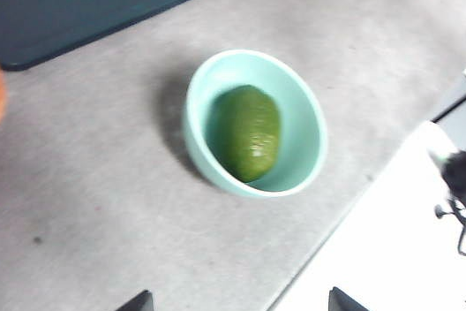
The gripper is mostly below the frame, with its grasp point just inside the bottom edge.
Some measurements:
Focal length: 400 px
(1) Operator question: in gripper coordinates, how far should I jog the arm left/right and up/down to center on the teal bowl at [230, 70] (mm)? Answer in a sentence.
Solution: To center the teal bowl at [230, 70] on the tool axis, the gripper moves 11 mm left and 58 mm up.
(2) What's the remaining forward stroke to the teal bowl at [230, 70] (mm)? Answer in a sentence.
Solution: For the fingertips to be even with the teal bowl at [230, 70], the arm must advance 246 mm.
